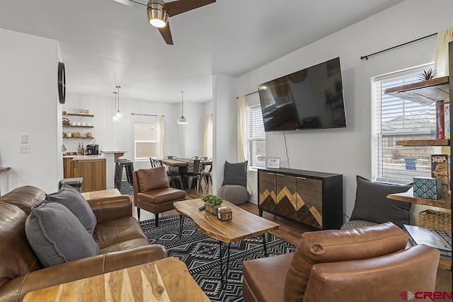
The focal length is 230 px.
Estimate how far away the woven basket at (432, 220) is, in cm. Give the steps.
Opposite edges: (418, 217), (451, 222)
Actual span ≈ 27.5 cm
Apparent span = √((451 - 418)² + (222 - 217)²) = 33 px
Distance from the camera = focal length × actual span / apparent span = 230 × 27.5 / 33 = 191.7 cm
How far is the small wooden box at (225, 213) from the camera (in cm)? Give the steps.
Opposite edges: (217, 213), (232, 213)
Actual span ≈ 15.1 cm
Apparent span = 232 - 217 = 15 px
Distance from the camera = focal length × actual span / apparent span = 230 × 15.1 / 15 = 231.5 cm
